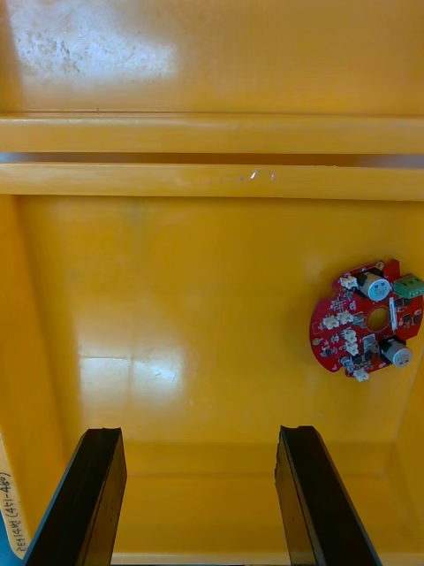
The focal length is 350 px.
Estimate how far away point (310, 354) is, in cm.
27.5
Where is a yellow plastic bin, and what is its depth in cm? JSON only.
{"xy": [170, 226], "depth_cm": 23.6}
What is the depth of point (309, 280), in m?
0.25
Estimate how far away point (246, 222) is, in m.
0.23
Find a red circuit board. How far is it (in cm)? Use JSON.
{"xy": [329, 348], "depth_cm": 25.6}
